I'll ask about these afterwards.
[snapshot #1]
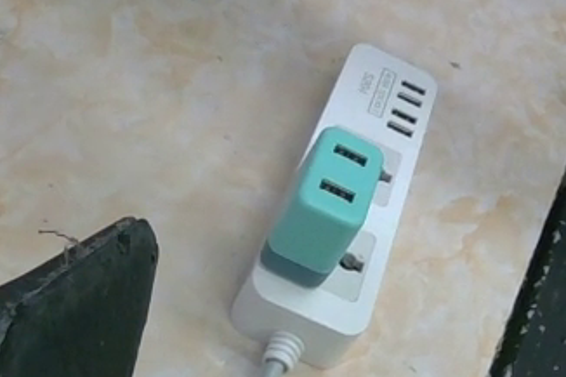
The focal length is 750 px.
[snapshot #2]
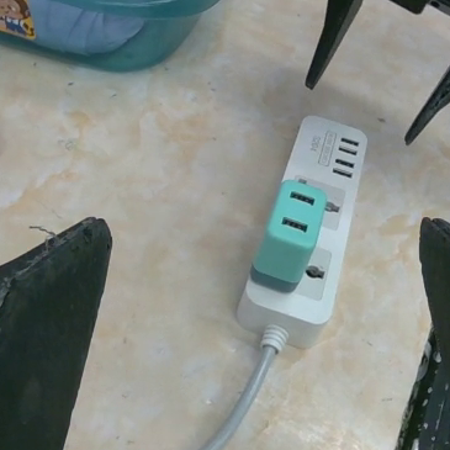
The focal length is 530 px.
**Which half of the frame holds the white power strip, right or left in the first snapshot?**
right

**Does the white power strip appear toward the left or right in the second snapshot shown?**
right

